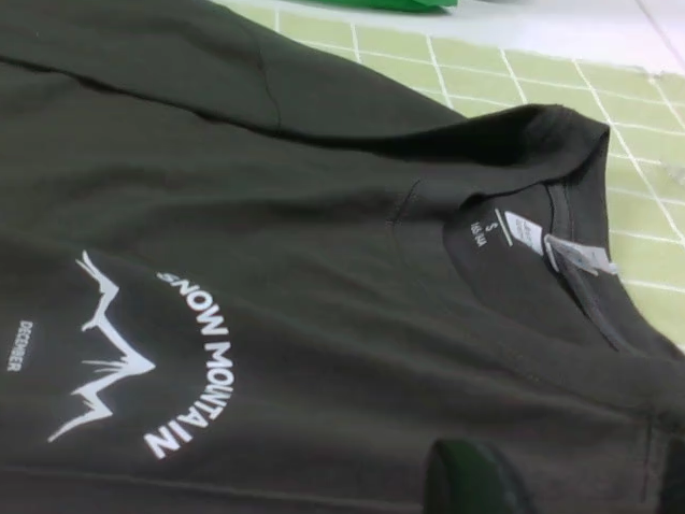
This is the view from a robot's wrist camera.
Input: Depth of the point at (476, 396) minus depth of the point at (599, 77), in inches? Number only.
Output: -11
